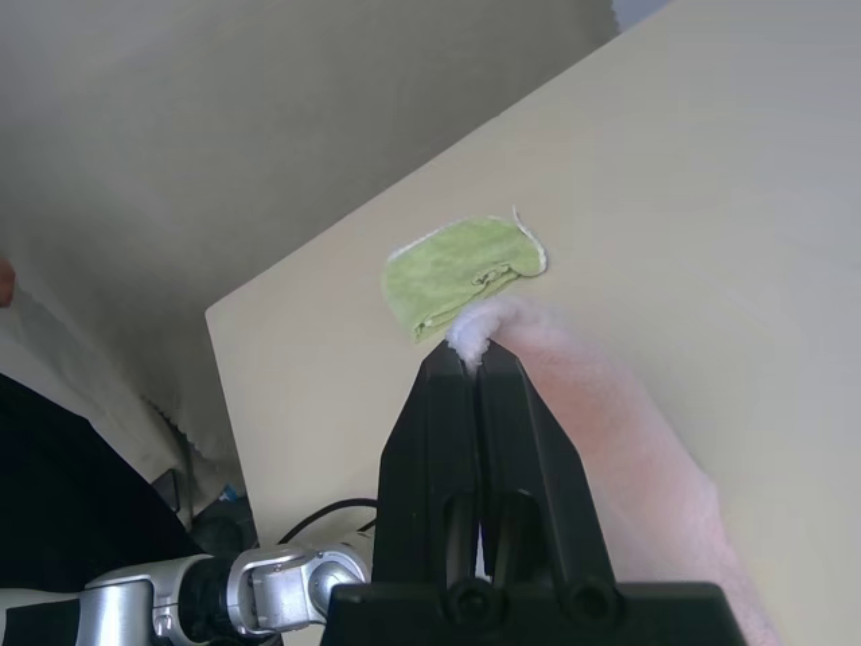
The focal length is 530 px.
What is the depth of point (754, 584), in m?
0.328
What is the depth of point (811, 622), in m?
0.309
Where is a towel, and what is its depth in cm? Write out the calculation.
Location: (462, 263)
Edge pixels: (390, 306), (526, 229)
Size in the image = sqrt((526 - 390)^2 + (306 - 229)^2) = 156 px
Real size: about 17.2 cm
Depth = focal length * real size / size in the image = 530 * 17.2 / 156 = 58.4 cm
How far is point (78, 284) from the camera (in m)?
1.053
